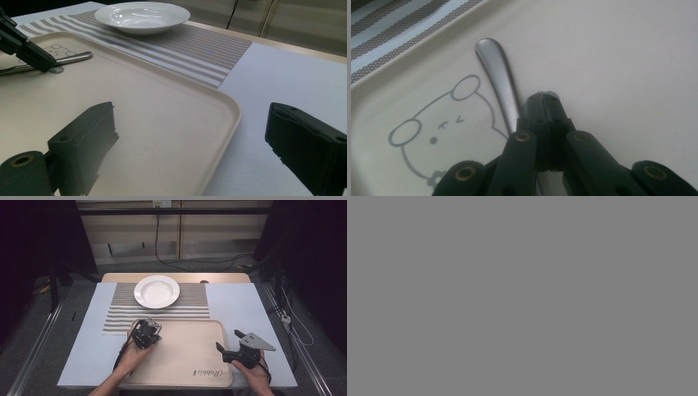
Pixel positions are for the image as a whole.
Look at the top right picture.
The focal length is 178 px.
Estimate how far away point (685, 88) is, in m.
0.116
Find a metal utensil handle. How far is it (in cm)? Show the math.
Location: (498, 73)
Edge pixels: (493, 87), (512, 79)
Apparent size = sqrt((512 - 493)**2 + (87 - 79)**2) = 21 px
Physical size ~ 1.3 cm
Depth = focal length * physical size / apparent size = 178 * 1.3 / 21 = 11.0 cm
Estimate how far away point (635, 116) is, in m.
0.111
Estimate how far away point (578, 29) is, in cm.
13.1
